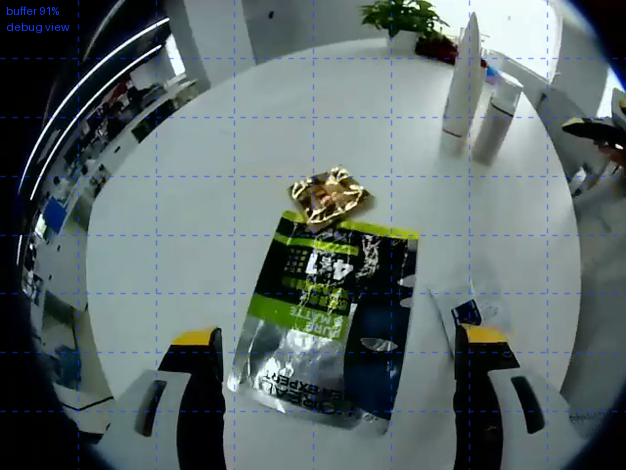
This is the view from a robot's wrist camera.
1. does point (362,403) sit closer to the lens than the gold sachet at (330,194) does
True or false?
True
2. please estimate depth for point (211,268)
16.5 centimetres
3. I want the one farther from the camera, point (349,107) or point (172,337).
Point (349,107)
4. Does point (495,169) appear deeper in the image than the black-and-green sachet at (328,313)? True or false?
True
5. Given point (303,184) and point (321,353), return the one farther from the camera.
Point (303,184)
